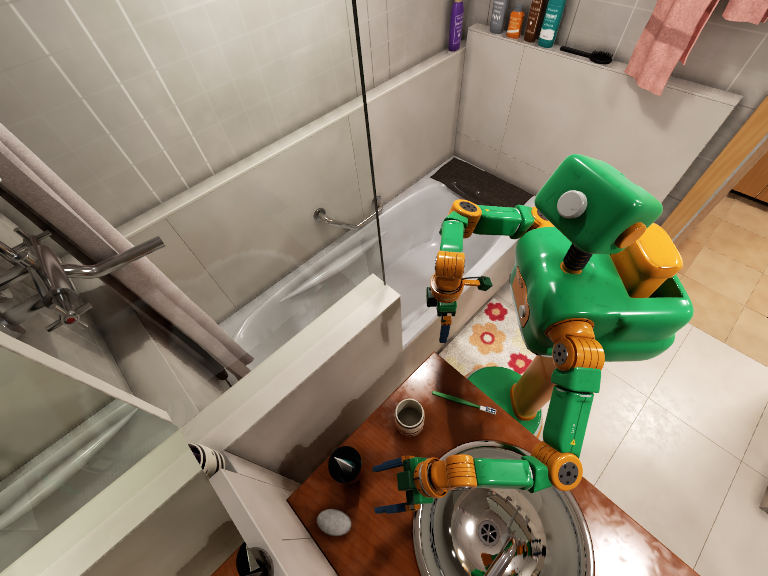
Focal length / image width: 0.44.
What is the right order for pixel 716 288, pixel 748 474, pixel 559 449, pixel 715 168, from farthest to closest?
pixel 716 288 > pixel 748 474 > pixel 715 168 > pixel 559 449

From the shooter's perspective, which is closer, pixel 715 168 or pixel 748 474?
pixel 715 168

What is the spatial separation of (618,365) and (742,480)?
0.621 metres

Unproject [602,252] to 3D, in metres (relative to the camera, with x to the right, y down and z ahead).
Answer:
(0.355, -0.058, 0.568)

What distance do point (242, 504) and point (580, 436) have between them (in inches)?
24.79

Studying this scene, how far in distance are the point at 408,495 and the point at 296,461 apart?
0.506 m

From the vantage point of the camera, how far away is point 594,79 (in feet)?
4.627

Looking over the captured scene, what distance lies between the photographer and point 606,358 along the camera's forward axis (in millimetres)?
803

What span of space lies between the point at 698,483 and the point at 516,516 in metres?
1.198

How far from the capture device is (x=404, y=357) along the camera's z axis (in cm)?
156.8

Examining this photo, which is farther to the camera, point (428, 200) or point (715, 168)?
point (428, 200)

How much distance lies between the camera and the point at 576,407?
0.669 metres

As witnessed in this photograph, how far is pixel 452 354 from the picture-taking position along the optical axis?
6.286 feet

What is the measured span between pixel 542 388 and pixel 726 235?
2.083 meters

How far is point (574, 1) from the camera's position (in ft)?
4.465

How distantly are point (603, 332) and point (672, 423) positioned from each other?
139.0 cm

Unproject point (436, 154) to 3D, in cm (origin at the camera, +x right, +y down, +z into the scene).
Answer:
(31.2, -79.4, 207.7)

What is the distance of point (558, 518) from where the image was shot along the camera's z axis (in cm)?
85.2

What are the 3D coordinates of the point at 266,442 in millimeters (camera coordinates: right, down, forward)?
(-285, 374, 847)

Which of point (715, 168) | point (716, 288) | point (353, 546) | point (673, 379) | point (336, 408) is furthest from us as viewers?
point (716, 288)

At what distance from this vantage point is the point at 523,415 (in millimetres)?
1481

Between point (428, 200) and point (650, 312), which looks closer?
point (650, 312)

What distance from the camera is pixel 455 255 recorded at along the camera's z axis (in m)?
0.659
